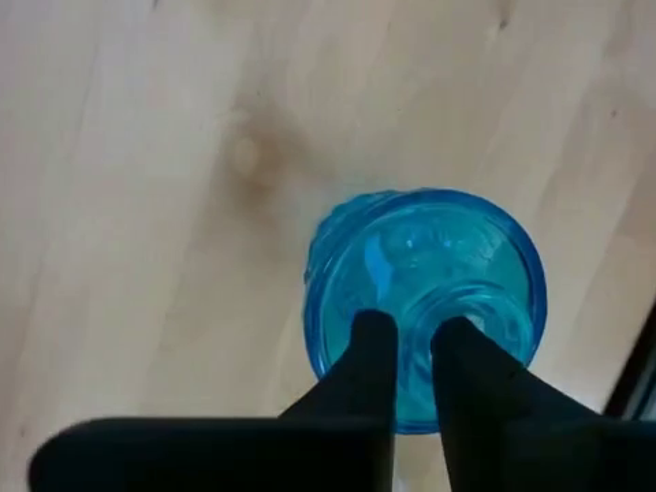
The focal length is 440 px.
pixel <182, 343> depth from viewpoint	18.8 centimetres
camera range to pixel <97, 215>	17.2 centimetres
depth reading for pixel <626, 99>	18.5 centimetres
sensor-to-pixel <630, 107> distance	18.6 centimetres
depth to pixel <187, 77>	16.4 centimetres
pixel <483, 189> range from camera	18.7 centimetres
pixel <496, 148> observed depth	18.3 centimetres
